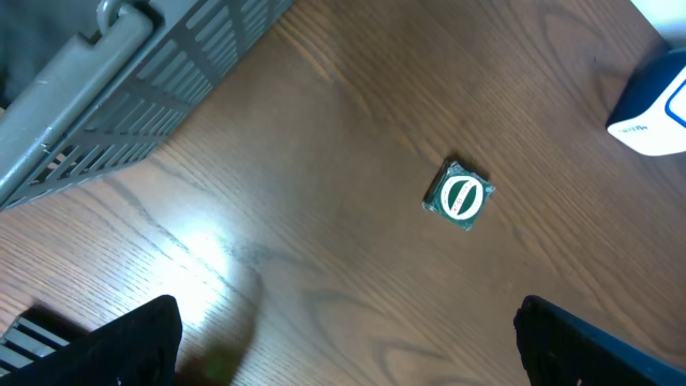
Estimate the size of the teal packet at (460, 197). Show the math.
Real size ≈ 6.6 cm
Edges: (434, 181), (480, 210)
Size in pixels = sqrt((480 - 434)^2 + (210 - 181)^2) = 54 px
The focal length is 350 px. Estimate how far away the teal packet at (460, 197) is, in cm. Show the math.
Distance = focal length * real size / size in pixels = 350 * 6.6 / 54 = 42.8 cm
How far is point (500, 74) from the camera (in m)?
0.44
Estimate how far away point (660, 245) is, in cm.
51.8
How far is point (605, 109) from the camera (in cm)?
47.8
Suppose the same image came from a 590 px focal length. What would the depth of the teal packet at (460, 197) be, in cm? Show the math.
Distance = focal length * real size / size in pixels = 590 * 6.6 / 54 = 72.1 cm
